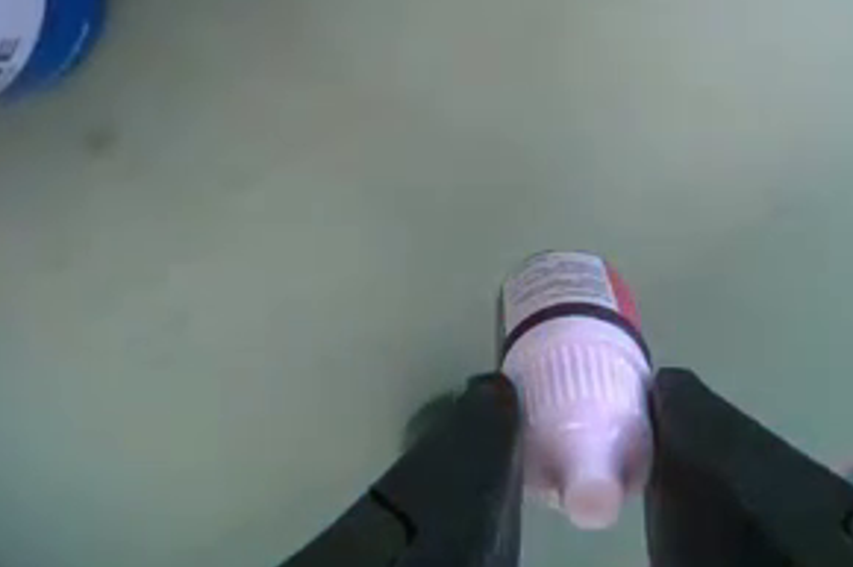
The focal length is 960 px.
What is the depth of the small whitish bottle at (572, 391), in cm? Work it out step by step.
Real size ≈ 1.5 cm
Endpoints: (520, 403), (652, 373)
Size in pixels = √((652 − 520)² + (403 − 373)²) = 135 px
Distance from the camera = focal length × real size / size in pixels = 960 × 1.5 / 135 = 10.7 cm
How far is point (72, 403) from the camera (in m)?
0.15
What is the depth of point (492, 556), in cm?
7.1
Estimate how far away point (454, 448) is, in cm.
8.3
